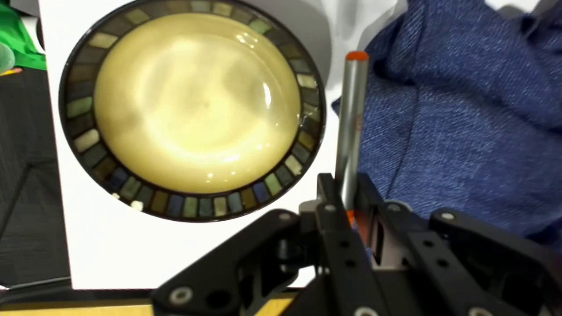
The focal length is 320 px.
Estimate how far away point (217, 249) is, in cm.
10.2
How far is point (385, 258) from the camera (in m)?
0.120
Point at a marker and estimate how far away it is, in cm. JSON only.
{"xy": [353, 119], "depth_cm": 15.3}
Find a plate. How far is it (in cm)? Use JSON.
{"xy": [197, 101], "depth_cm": 29.3}
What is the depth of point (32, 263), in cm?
117.4
